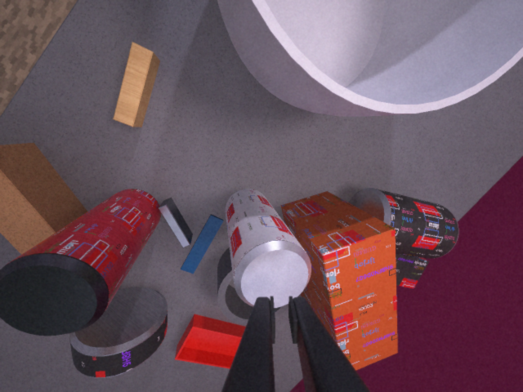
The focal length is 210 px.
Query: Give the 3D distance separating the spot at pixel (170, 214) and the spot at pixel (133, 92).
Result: about 115mm
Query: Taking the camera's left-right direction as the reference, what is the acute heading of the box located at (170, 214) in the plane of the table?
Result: about 69°
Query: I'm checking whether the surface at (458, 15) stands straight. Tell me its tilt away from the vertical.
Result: about 6°
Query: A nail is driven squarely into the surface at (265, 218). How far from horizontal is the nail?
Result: about 0°
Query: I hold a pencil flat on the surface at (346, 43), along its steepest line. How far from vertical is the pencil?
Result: about 90°
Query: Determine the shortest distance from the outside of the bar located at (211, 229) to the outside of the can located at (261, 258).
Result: about 5mm
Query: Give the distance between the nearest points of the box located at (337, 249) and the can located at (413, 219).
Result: about 5mm
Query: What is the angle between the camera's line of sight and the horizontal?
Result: about 69°
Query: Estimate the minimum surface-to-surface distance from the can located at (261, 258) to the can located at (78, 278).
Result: about 71mm
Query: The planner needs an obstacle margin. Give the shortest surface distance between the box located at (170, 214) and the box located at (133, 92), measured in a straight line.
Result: about 77mm
